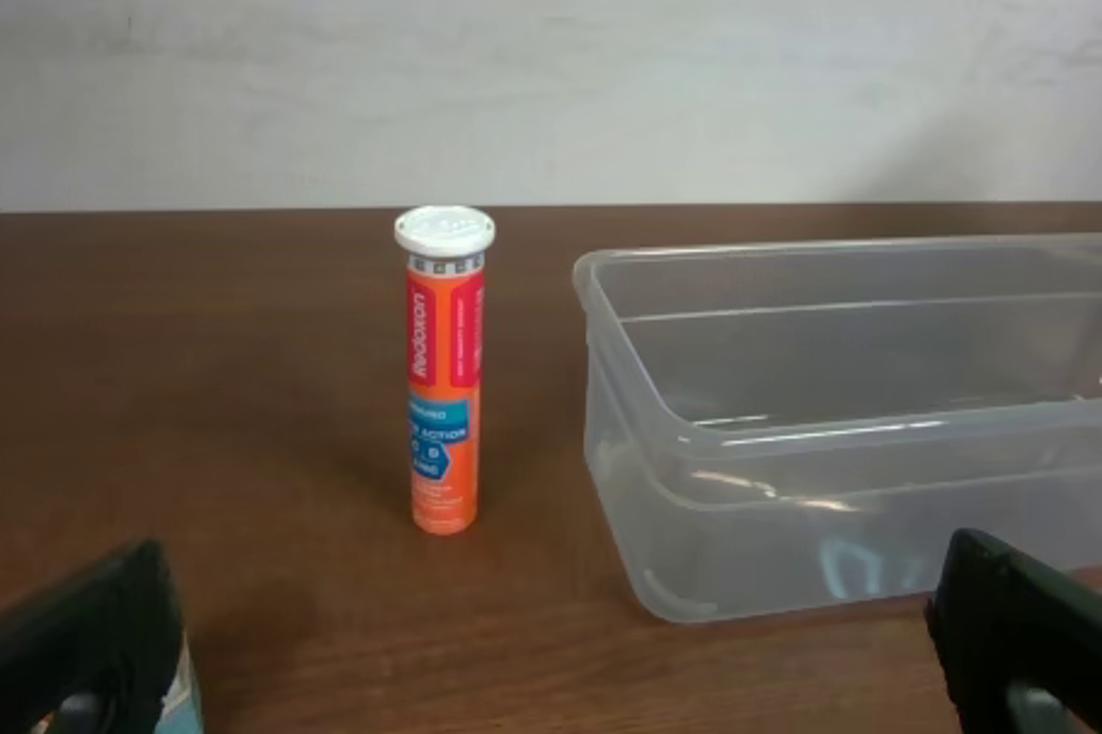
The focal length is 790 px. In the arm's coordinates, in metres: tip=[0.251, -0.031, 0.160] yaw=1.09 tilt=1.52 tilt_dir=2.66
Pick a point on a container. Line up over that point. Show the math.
Container: pixel (865, 396)
Where the gripper would land: below the image
Error right in the image ≈ 0.172 m
Error up in the image ≈ 0.273 m
Image right, in the arm's axes = (cos(yaw), sin(yaw)) = (cos(1.09), sin(1.09)) = (0.462, 0.887)
Image up, in the arm's axes = (-sin(yaw), cos(yaw)) = (-0.887, 0.462)
Move = error right * image right + error up * image up = 0.172 * (0.462, 0.887) + 0.273 * (-0.887, 0.462) = (-0.163, 0.279) m
Goal = tip + move = (0.251, -0.031) + (-0.163, 0.279) = (0.088, 0.248) m
Distance to move = sqrt((-0.163)^2 + 0.279^2) = 0.323 m
Lined up before the move (within 0.02 m)? 0.323 >= 0.02, so no
